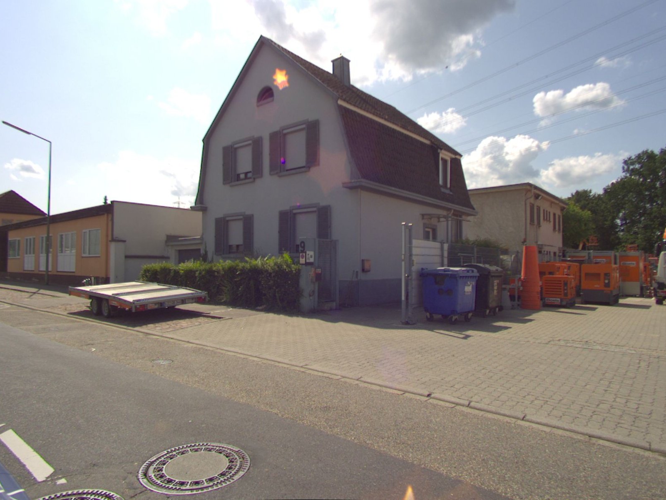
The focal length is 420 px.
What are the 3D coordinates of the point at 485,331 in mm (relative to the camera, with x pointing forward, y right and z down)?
(11144, 3993, 2085)

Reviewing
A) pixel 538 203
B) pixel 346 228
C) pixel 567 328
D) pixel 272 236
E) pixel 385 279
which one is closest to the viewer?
pixel 567 328

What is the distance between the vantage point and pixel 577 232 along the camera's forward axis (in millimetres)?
39712

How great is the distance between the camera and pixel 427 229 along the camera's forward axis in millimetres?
17973

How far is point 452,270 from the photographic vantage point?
40.5 feet

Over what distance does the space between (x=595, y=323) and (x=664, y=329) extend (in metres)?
1.71

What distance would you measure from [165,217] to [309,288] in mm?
12854

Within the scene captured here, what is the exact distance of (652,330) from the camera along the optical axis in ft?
39.8

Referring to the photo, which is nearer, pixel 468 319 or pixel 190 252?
pixel 468 319

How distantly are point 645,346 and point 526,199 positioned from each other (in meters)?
20.9

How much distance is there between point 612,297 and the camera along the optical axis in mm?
16641

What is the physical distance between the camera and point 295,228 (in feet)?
51.9

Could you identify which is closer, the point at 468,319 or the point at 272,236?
the point at 468,319

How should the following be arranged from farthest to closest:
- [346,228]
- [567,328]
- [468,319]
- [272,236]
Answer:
[272,236] > [346,228] > [567,328] > [468,319]

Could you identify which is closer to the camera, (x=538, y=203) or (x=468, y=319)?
(x=468, y=319)

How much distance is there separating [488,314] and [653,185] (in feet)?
293

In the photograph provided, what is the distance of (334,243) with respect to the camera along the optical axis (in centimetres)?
1445

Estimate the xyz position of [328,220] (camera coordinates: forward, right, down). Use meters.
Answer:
(14.59, -0.18, -1.02)

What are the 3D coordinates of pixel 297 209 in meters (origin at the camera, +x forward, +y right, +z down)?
(15.63, -1.35, -1.49)

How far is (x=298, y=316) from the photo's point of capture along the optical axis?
1150cm

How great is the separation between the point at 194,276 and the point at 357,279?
7.37m

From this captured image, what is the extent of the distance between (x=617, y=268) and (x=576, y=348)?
18.3m

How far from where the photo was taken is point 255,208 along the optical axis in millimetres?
17135
